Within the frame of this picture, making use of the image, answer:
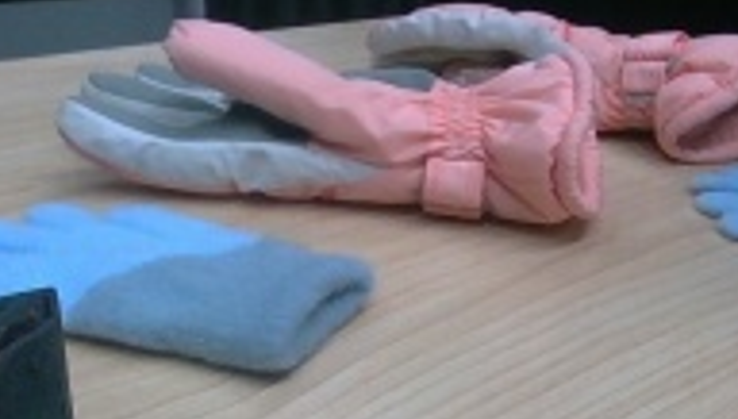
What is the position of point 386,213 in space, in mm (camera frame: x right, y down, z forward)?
(7, 2, 323)

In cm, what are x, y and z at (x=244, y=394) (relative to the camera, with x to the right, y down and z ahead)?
(-3.2, 4.8, 21.5)

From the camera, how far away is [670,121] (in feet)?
1.237

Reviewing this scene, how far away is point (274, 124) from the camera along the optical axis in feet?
1.069

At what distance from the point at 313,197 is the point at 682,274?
0.141 m

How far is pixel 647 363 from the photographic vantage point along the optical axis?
0.235m

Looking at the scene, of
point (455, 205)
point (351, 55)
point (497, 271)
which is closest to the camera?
point (497, 271)

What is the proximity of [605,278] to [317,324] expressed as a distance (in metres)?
0.108

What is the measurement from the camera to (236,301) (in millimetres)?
232

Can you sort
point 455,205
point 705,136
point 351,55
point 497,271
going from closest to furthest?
point 497,271
point 455,205
point 705,136
point 351,55

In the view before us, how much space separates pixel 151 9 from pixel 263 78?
62.47 inches

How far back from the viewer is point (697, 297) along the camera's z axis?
0.272 m

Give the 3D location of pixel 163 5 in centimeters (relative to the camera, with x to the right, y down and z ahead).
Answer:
(-42.6, -42.0, 181.3)

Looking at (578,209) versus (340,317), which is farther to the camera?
(578,209)

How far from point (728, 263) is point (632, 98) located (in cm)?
12.3

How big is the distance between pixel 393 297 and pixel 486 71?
19.6cm

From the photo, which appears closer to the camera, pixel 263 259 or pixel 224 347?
pixel 224 347

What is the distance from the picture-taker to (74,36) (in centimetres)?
172.6

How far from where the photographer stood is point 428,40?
432mm

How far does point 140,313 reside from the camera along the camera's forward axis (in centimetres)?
23.0

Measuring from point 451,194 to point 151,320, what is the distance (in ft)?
0.400

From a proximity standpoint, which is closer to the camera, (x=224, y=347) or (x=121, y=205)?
(x=224, y=347)

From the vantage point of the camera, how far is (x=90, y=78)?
35.6 cm
